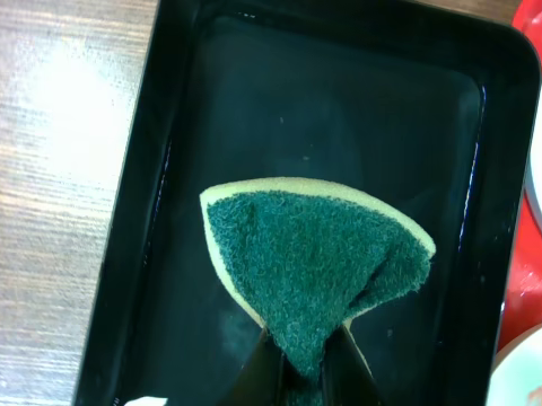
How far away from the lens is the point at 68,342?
20.7 centimetres

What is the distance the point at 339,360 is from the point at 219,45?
0.19m

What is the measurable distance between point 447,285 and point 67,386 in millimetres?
217

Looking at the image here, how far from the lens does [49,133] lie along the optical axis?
8.35 inches

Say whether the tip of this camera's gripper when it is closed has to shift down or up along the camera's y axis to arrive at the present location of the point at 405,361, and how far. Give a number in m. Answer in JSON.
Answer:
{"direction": "down", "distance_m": 0.057}

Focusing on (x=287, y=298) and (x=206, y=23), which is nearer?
(x=287, y=298)

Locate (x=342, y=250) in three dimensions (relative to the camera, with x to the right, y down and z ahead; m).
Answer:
(0.017, 0.011, 0.084)

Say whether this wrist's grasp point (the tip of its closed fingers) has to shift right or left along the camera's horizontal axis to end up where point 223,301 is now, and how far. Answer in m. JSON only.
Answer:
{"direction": "left", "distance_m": 0.034}

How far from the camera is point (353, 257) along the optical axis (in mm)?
83

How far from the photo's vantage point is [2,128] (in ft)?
0.70

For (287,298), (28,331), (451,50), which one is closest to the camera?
(287,298)

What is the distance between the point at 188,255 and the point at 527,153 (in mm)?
183

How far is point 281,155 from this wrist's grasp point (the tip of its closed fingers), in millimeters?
127

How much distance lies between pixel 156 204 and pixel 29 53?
0.11 metres

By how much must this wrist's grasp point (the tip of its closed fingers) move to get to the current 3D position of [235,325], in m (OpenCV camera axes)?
(-0.027, 0.033, 0.109)

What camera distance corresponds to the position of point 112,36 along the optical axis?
21.4 centimetres

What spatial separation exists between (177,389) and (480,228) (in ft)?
0.61

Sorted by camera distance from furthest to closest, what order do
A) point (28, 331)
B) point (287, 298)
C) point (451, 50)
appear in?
point (28, 331), point (451, 50), point (287, 298)

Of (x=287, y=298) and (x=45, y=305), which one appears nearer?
(x=287, y=298)

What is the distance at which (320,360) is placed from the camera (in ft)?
0.25

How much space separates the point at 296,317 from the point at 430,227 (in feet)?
0.50

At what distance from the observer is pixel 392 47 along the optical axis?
19.8cm

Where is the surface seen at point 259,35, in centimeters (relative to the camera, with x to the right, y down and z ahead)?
(-0.6, -9.4, 20.8)

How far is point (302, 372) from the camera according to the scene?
0.08 m

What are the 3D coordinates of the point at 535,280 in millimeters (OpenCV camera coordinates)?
(158, 46, 203)

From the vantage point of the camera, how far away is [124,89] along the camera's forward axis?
21.3cm
